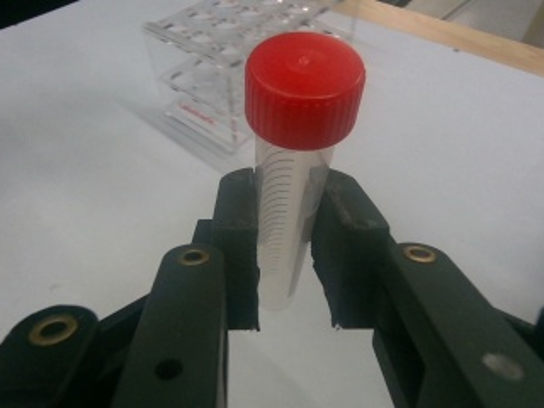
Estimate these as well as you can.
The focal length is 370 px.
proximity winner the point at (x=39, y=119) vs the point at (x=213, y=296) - The point at (x=213, y=296)
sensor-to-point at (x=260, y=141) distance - 70 mm
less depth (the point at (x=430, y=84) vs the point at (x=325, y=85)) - The point at (x=325, y=85)
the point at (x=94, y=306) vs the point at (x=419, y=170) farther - The point at (x=419, y=170)
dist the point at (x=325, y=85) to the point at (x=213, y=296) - 39 mm
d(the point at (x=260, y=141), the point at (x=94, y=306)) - 168 mm
